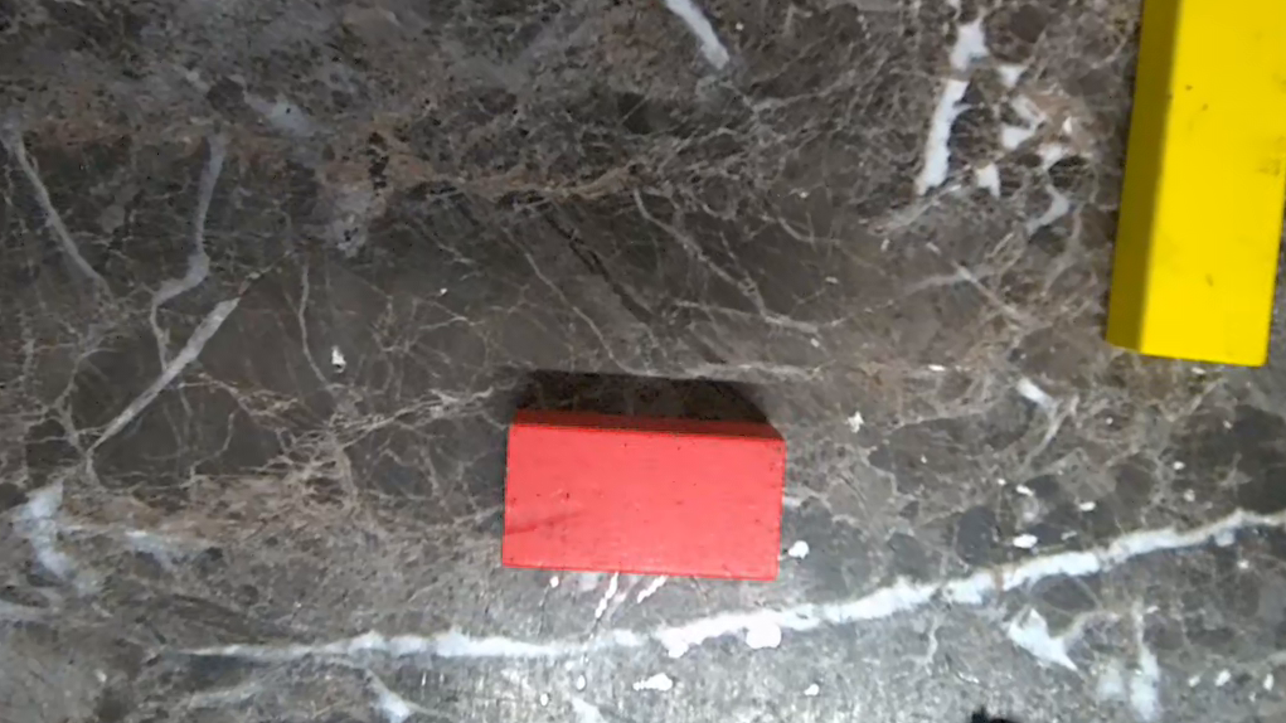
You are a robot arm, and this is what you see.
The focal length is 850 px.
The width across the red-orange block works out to 3.1 cm.
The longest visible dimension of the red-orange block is 5.9 cm.
